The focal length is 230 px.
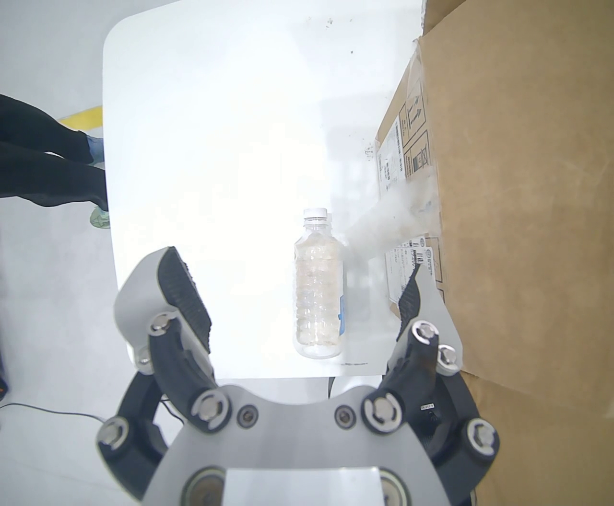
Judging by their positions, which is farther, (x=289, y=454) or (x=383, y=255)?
(x=383, y=255)

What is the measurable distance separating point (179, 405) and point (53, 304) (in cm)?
159.8

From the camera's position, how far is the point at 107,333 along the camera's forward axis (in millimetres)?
1057

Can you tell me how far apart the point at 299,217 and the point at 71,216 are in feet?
4.360

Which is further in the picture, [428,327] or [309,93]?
[309,93]

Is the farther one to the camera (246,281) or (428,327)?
(246,281)

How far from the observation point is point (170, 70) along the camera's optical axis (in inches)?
12.79

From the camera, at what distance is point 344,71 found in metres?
0.302

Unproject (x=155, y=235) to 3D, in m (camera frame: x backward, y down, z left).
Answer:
(-0.343, -0.030, 0.218)

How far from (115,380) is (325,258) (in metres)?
1.369

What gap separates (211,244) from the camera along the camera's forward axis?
335mm

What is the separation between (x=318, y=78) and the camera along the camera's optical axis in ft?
1.005

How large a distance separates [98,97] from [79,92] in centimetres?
12.1

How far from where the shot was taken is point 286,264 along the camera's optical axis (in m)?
0.327

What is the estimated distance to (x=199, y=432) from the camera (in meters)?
0.055

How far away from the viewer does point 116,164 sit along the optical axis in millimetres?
342

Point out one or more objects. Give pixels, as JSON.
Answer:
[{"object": "bottle", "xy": [318, 292]}]

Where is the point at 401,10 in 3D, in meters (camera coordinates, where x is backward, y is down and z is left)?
(-0.288, -0.339, -0.142)
